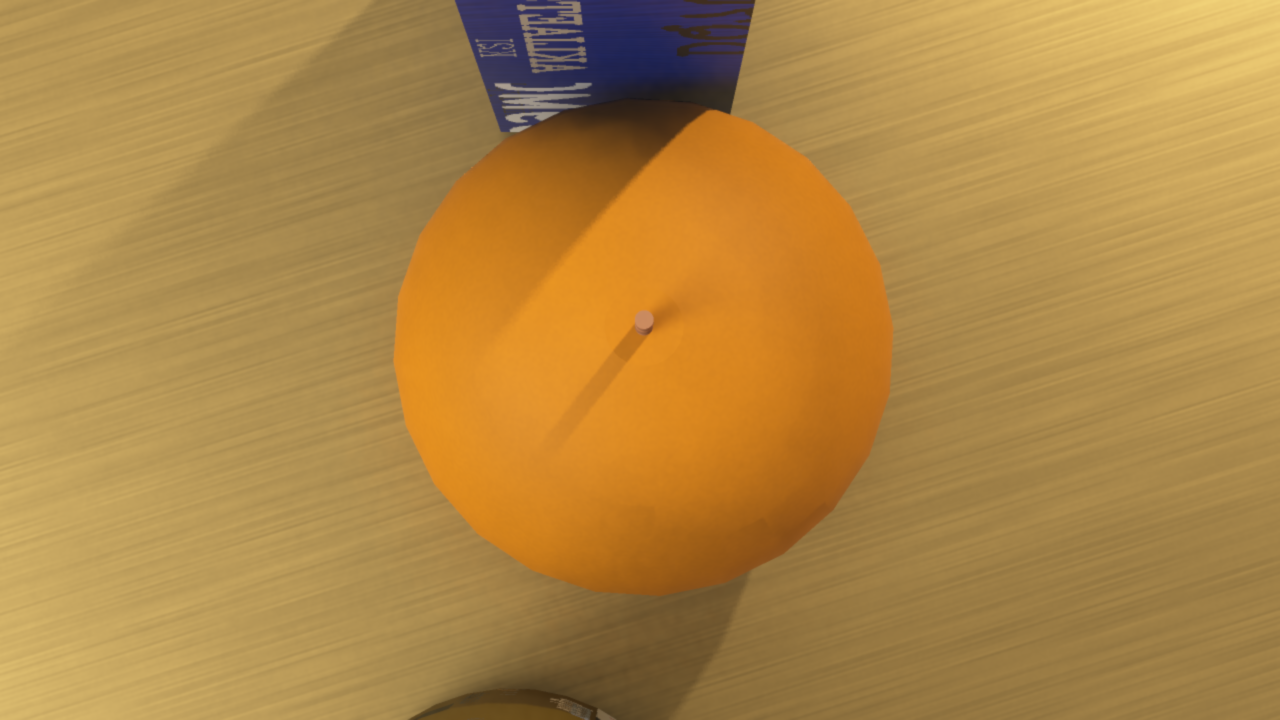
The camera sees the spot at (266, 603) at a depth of 0.371 metres.
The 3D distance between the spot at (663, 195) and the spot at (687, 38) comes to 0.022 metres.
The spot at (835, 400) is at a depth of 0.315 metres.
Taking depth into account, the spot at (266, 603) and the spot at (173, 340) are 0.047 metres apart.
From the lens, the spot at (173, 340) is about 0.374 metres away.
